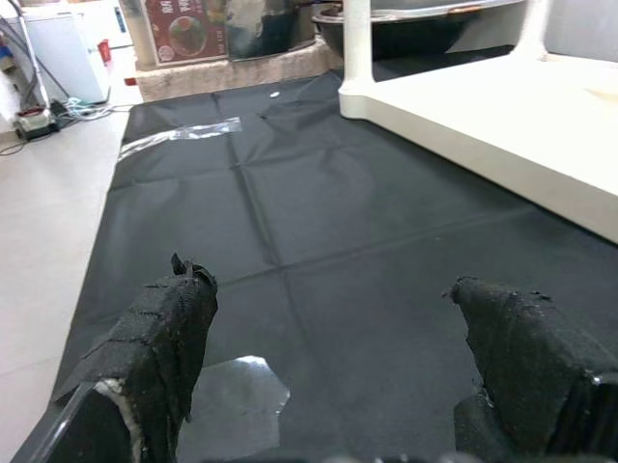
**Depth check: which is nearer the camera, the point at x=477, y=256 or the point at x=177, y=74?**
Pretty sure it's the point at x=477, y=256.

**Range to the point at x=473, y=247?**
Its depth is about 27.3 cm.

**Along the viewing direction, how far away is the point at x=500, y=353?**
That's 8.3 cm.

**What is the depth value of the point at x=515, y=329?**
7.8 cm.

